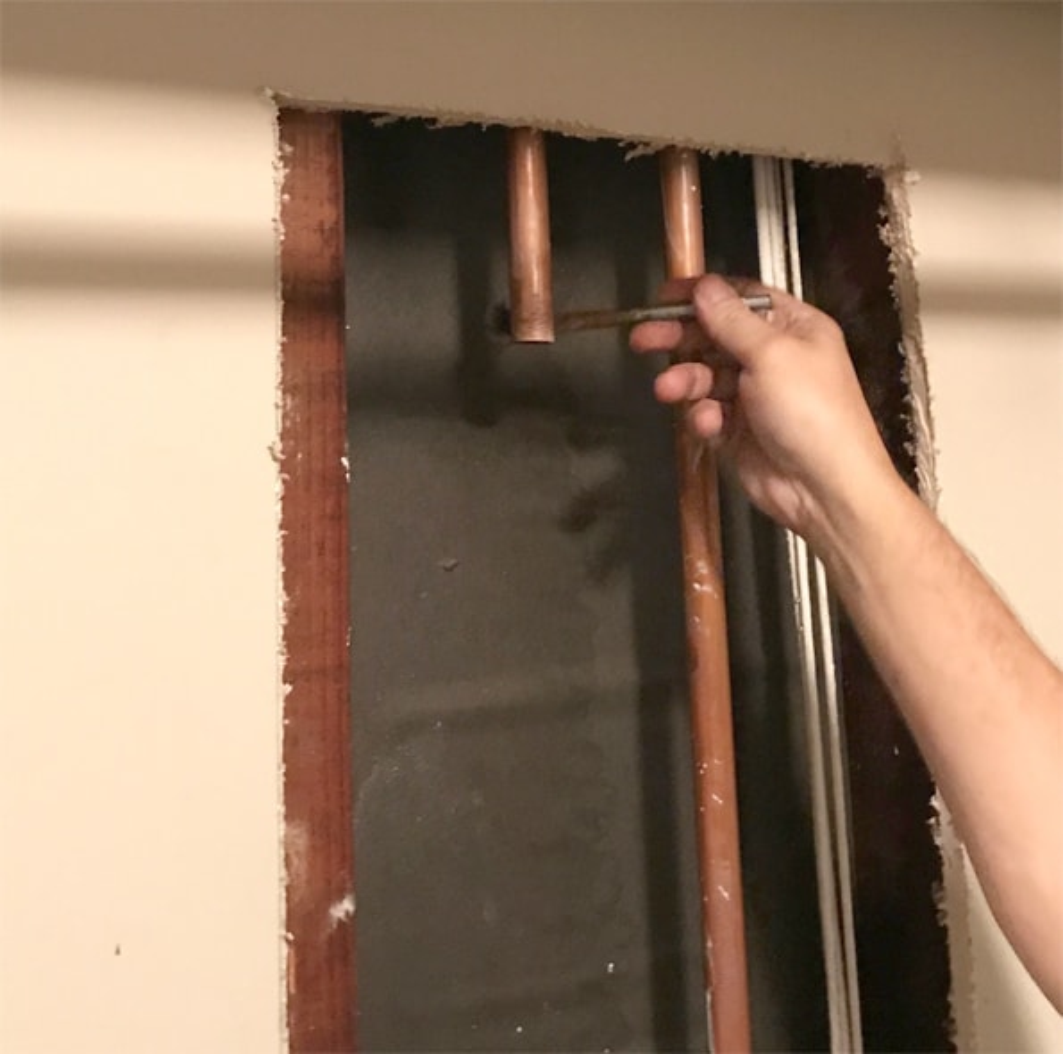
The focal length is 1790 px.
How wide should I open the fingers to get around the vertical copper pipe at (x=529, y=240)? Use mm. Roughly 26 millimetres.
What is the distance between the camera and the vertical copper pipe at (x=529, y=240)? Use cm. About 117.7 centimetres from the camera.
